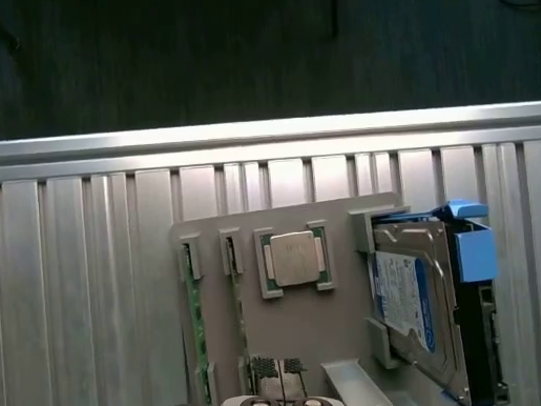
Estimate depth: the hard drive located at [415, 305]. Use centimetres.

27.0

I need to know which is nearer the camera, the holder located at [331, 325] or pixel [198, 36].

holder located at [331, 325]

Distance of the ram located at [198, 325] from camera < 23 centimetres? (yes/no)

No

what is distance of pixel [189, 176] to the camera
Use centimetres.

37.2

